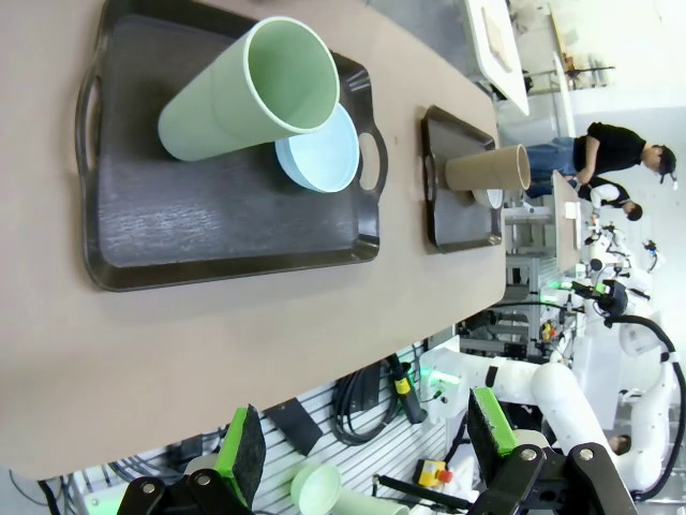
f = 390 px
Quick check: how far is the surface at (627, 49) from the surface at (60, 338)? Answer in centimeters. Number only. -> 563.0
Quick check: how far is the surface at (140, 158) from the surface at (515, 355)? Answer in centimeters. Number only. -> 248.3
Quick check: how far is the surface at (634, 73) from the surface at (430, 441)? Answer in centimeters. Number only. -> 490.4
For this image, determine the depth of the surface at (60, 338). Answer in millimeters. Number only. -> 259
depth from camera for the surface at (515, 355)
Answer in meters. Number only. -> 2.315
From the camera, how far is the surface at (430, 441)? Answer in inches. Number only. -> 41.9
